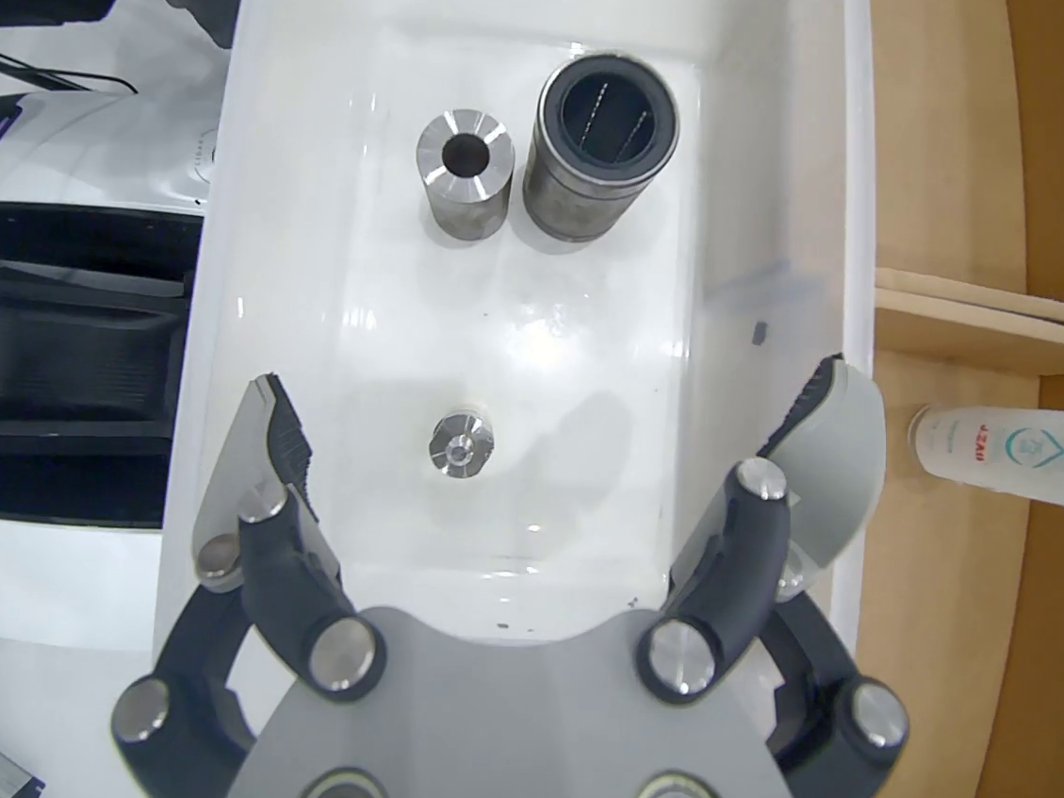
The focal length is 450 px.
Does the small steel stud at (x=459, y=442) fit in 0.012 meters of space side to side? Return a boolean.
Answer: false
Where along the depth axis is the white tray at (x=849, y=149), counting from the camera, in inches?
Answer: It's 5.4 inches away.
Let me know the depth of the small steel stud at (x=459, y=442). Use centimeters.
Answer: Depth: 16.6 centimeters.
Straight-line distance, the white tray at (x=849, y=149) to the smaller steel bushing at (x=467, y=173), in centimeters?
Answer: approx 13.5 centimeters
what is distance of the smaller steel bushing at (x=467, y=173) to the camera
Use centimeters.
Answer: Around 18.1 centimeters.
